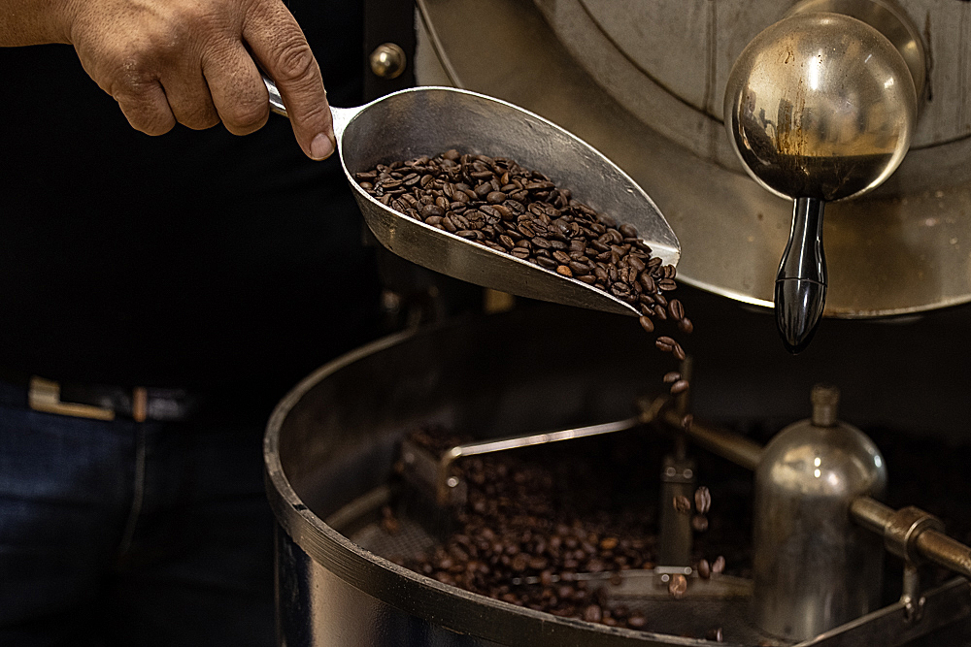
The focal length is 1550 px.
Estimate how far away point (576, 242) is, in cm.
75.7
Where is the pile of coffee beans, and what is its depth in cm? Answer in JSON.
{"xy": [532, 228], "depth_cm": 75.5}
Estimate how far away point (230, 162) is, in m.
1.003
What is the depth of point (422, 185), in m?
0.771
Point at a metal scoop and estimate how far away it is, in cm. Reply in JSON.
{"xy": [500, 139], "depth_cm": 80.2}
